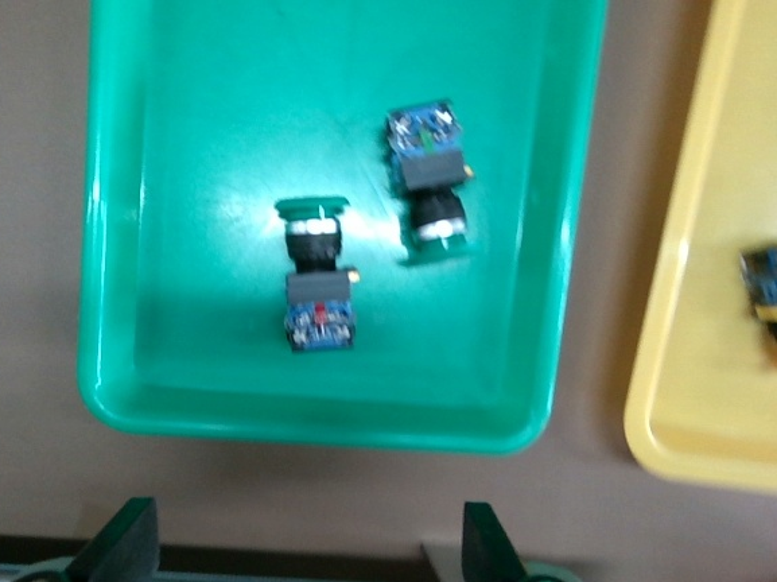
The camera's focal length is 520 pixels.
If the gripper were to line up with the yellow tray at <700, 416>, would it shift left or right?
right
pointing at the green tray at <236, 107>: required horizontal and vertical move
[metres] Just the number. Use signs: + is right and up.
[-0.049, 0.163]
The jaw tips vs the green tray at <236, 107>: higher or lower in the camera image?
Lower
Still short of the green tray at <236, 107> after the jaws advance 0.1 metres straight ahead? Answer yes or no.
Yes
